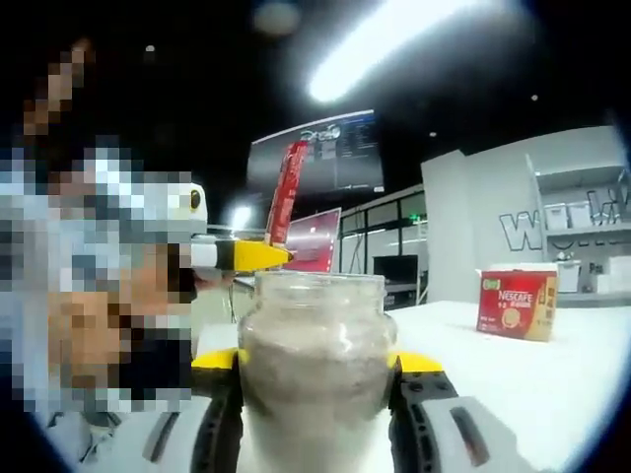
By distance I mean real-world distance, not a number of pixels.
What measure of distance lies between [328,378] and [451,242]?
280.7 centimetres

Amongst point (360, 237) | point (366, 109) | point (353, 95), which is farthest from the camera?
point (360, 237)

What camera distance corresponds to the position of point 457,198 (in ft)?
7.175

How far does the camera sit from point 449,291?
225.5 cm

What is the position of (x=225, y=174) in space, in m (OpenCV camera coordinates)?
(-1.652, -1.462, 3.302)

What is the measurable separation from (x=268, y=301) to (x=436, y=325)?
636mm

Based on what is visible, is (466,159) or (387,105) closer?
(387,105)

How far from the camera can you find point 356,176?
660mm

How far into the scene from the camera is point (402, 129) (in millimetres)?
2090

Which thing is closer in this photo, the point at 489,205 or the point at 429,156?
the point at 489,205

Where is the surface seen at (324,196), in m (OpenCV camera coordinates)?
(0.028, -0.211, 0.720)

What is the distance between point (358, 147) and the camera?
65.6 centimetres

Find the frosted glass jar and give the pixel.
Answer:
(314, 365)

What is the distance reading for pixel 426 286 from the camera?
2527mm

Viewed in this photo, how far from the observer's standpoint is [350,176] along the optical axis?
26.39 inches

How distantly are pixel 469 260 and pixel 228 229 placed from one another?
5164mm

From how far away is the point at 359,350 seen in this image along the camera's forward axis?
6.7 centimetres

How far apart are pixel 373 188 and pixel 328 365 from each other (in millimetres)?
652
